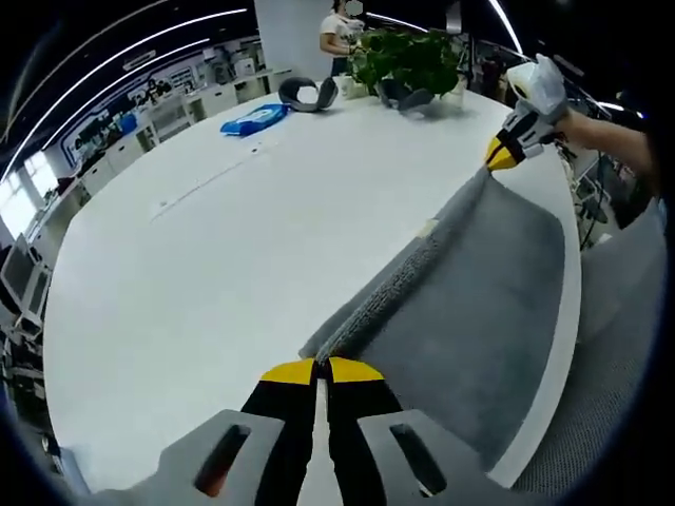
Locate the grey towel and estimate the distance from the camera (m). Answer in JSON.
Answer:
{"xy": [465, 305], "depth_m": 0.161}

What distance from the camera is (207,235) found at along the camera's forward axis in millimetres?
245

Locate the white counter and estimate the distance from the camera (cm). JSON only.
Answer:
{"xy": [200, 274], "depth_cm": 21.0}

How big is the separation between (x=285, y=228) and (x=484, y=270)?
21.4 centimetres

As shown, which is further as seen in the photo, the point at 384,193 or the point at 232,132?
the point at 232,132

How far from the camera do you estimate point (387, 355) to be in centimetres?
14.2

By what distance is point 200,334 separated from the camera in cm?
16.8

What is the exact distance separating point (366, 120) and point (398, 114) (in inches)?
4.62

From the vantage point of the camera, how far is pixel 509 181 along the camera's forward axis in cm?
28.8

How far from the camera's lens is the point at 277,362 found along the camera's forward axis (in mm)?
154

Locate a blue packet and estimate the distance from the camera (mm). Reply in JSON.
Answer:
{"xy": [253, 117], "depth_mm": 469}

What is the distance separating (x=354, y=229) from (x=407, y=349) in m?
0.133

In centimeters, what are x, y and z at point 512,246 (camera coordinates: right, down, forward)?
(21.0, -1.2, 19.3)

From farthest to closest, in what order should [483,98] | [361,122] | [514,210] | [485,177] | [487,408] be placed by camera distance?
[483,98] → [361,122] → [485,177] → [514,210] → [487,408]

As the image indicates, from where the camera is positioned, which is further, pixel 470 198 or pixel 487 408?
pixel 470 198

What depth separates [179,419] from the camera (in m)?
0.118

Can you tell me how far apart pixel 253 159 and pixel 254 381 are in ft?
1.147

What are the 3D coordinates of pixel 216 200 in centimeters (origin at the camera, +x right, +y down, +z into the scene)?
(-16.4, -8.1, 28.8)

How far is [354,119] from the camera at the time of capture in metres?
0.456

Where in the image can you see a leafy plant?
(406, 57)

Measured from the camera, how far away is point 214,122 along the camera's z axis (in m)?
0.600
